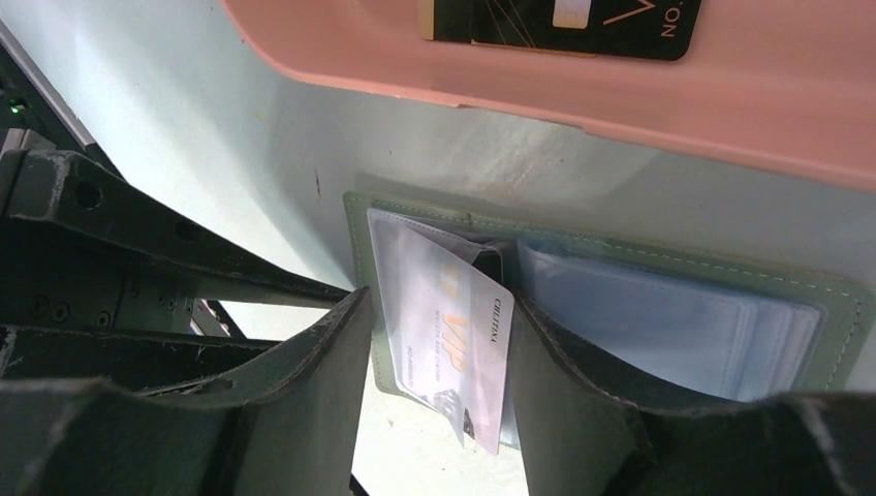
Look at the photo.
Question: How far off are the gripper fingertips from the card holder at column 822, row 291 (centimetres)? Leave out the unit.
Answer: 10.2

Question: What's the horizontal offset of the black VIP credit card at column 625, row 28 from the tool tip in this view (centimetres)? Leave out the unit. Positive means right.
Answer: 4.3

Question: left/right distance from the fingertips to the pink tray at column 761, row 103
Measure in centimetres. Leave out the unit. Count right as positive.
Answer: 6.7

